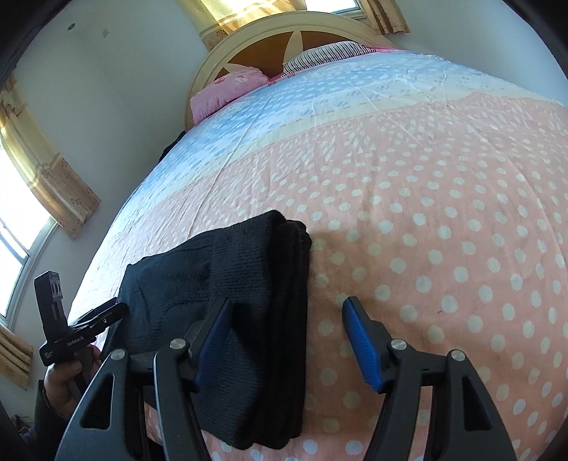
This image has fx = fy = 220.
Tell me how far into the scene the surface at x=174, y=152 sits, measured from the camera. Approximately 38.2 inches
Ranking the surface at x=181, y=366 and the surface at x=155, y=298 by distance from the camera, which comes out farther? The surface at x=155, y=298
What's the range from the camera to the surface at x=138, y=157? Approximately 64.8 inches
how far away is the surface at x=155, y=298 from the surface at x=404, y=194 Approximately 9.3 inches
Which one's further back, the surface at x=225, y=104 or the surface at x=404, y=194? The surface at x=225, y=104
Checking: how far is the surface at x=225, y=104 from the surface at x=181, y=366? Approximately 59.0 inches
How far from the surface at x=138, y=157 is the surface at x=174, y=152? Approximately 45.0 inches
I need to know if the surface at x=280, y=366 is closer than 3 inches to the camera. No
